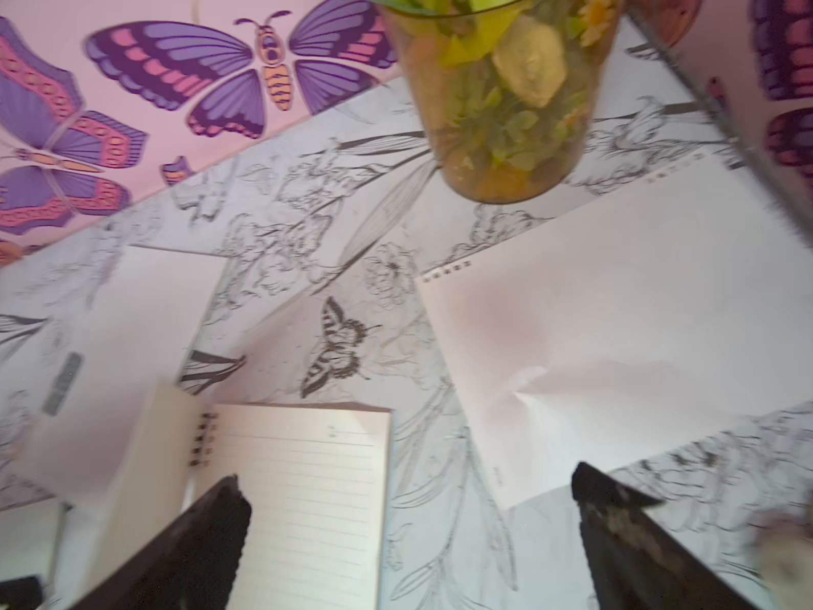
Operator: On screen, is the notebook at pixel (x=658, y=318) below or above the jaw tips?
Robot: above
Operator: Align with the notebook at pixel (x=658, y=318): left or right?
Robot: right
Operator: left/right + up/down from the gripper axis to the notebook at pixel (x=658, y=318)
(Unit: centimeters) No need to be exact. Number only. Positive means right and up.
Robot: 18, -3
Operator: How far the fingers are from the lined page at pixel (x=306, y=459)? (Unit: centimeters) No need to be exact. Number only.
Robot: 23
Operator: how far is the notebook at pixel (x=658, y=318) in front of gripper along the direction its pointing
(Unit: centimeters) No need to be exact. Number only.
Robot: 16
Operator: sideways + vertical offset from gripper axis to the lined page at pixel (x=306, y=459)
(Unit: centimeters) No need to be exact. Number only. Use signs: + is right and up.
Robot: -9, -15
